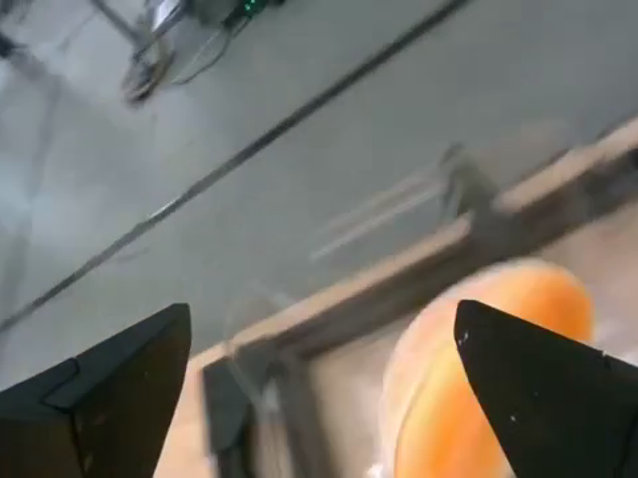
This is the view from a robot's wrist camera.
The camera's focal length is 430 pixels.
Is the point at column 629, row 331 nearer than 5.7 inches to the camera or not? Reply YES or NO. NO
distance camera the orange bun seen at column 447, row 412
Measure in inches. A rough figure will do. 7 inches
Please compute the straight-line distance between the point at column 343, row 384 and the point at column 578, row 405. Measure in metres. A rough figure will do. 0.21 metres
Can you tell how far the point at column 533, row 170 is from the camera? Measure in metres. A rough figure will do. 0.27 metres
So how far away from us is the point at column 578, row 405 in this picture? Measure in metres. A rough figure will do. 0.07 metres
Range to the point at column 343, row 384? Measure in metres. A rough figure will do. 0.27 metres
